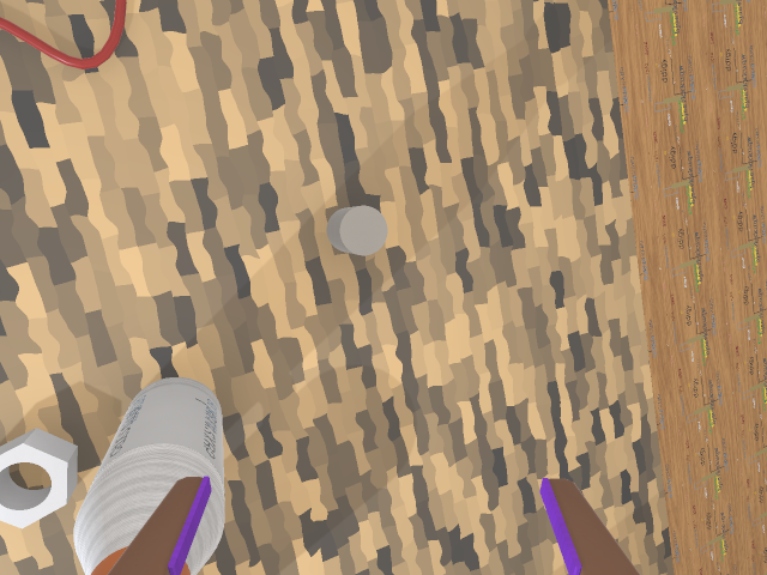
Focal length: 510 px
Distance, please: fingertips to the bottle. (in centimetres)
10.9 centimetres
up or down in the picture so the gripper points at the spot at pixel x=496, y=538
Down
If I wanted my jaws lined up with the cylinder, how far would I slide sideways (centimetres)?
Left by 1.1 centimetres
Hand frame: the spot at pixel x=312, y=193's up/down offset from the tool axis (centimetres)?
Up by 0.9 centimetres
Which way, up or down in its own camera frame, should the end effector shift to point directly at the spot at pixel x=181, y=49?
Up
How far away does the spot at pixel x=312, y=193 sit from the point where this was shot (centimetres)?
29.8 centimetres
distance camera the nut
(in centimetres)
25.3 centimetres
